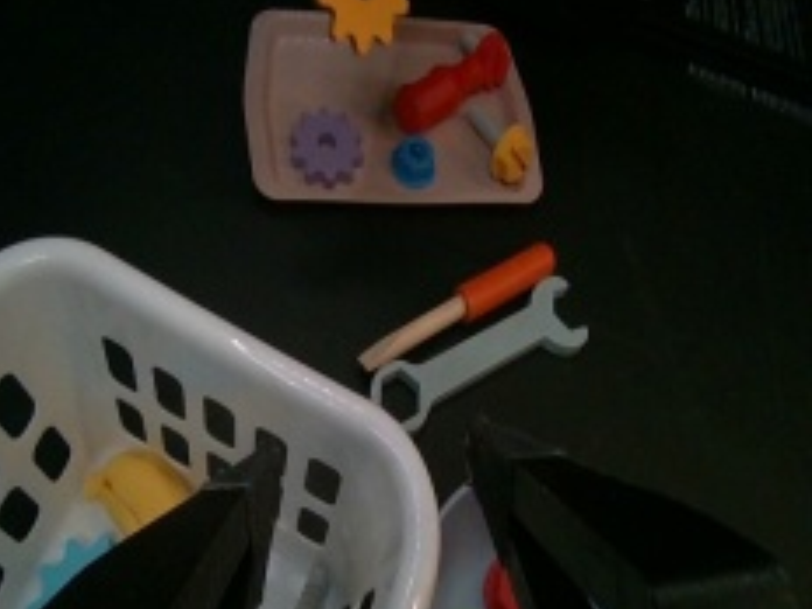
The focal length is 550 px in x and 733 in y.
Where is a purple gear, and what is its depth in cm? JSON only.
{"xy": [323, 148], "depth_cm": 36.8}
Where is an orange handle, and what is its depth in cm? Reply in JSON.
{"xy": [477, 309], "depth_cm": 33.0}
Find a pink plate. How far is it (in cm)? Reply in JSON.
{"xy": [288, 75], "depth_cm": 39.5}
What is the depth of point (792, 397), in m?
0.351
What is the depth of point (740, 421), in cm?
33.9
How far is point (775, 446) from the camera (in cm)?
33.6
